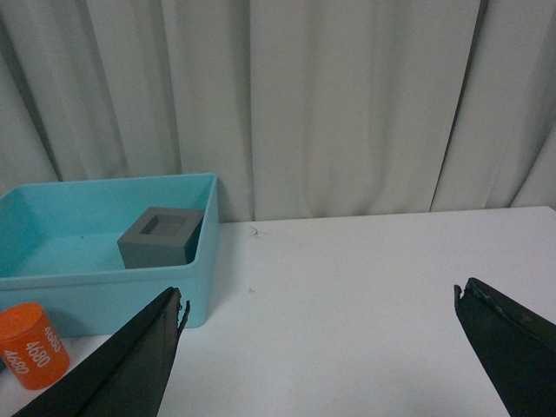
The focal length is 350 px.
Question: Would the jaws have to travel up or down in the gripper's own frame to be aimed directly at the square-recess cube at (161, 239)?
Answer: Down

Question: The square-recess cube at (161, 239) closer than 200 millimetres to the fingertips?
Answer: No

